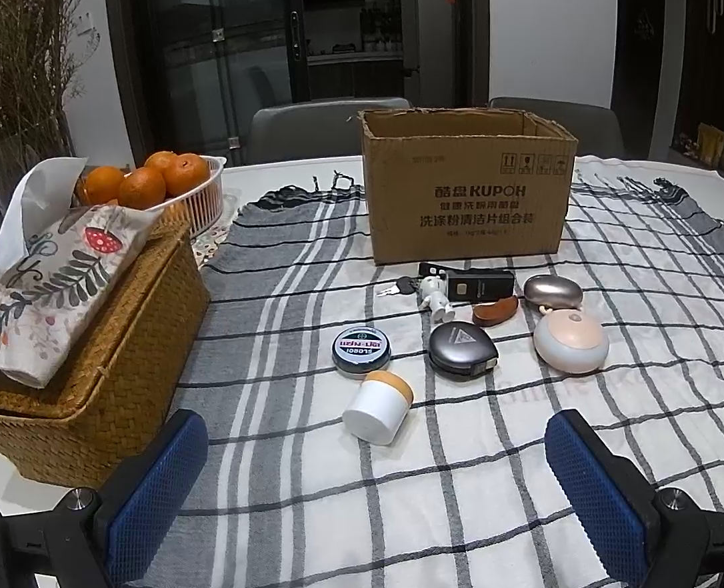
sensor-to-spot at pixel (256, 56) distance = 147 cm
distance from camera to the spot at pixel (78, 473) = 23 cm
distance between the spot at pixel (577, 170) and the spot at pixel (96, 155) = 193 cm
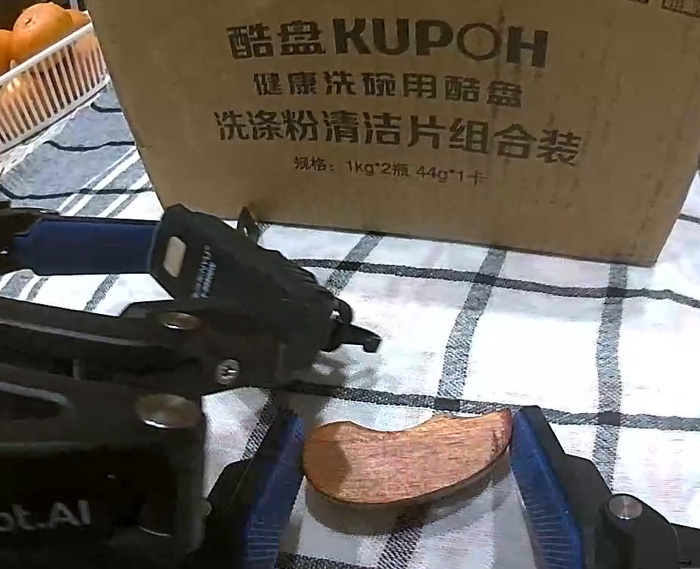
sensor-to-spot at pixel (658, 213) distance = 14 cm
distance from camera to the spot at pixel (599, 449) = 12 cm
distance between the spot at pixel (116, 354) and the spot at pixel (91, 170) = 28 cm
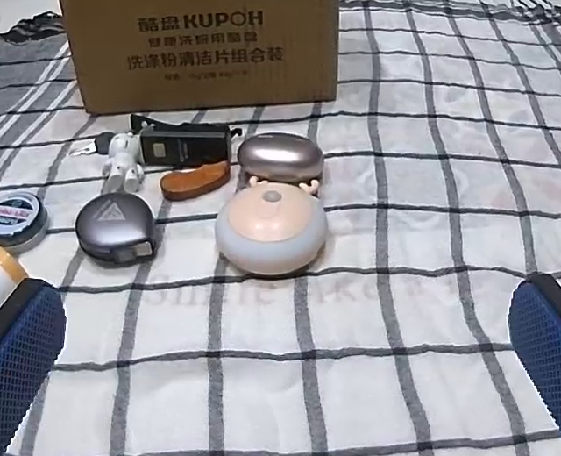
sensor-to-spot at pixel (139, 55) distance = 42 cm
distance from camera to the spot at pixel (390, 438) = 26 cm
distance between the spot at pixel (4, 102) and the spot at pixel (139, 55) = 19 cm
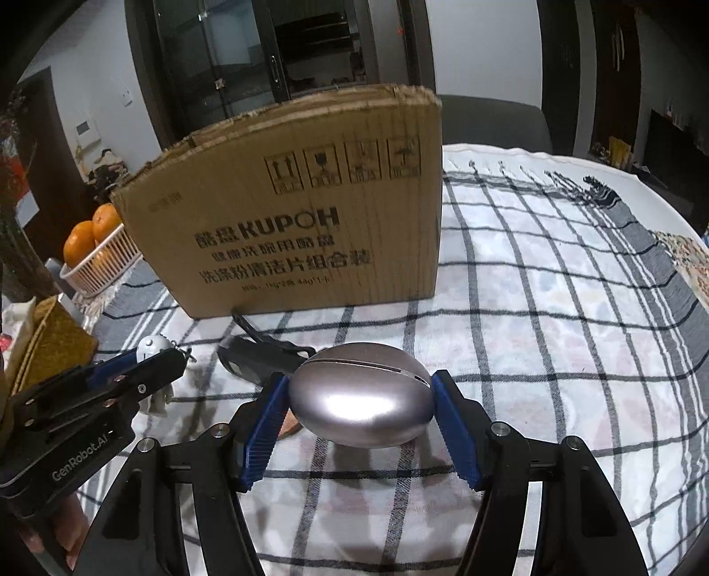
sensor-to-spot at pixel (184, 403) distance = 18 cm
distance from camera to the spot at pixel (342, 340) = 20 cm
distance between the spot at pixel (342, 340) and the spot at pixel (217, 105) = 165 cm
